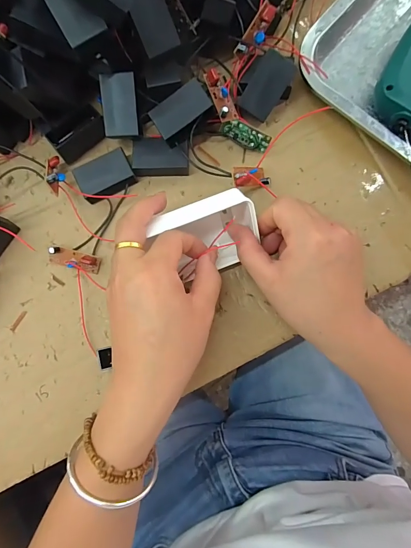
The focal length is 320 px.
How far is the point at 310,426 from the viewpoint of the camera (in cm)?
39.8

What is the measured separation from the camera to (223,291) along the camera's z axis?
277mm

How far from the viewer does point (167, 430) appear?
414mm

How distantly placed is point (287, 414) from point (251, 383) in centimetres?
7.3

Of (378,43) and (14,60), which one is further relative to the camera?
(378,43)

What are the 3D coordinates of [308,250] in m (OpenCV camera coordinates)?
(0.068, -0.016, 0.212)

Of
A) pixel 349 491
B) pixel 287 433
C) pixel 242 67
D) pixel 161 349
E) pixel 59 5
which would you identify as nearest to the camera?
pixel 161 349

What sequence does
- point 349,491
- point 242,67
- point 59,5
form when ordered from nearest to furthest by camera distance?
point 59,5 → point 242,67 → point 349,491

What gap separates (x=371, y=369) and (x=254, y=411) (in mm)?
239

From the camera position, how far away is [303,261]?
215mm

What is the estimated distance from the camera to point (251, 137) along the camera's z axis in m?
0.281

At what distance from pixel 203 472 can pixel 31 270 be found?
0.973ft

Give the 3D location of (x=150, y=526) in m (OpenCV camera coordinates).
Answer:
(-0.063, 0.290, 0.370)

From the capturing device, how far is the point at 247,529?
0.287m

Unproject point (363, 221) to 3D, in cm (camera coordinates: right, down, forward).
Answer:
(13.6, -4.6, 27.8)

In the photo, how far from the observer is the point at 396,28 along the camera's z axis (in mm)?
294

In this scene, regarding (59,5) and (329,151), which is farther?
(329,151)

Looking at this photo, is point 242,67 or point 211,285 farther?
point 242,67

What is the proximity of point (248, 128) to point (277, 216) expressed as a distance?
0.326ft

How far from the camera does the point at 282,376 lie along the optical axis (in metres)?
0.429

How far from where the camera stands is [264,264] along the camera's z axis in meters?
0.237

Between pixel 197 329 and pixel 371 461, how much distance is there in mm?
344

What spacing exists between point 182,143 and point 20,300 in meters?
0.197
